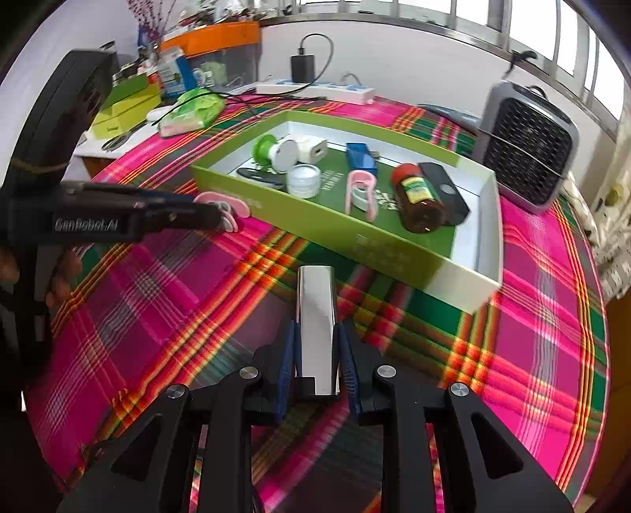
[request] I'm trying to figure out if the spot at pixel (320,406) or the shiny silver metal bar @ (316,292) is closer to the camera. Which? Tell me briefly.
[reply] The spot at pixel (320,406).
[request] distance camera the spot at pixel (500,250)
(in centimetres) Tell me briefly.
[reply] Maybe 11.6 cm.
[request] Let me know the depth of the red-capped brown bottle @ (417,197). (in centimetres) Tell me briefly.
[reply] The depth is 14.8 cm.
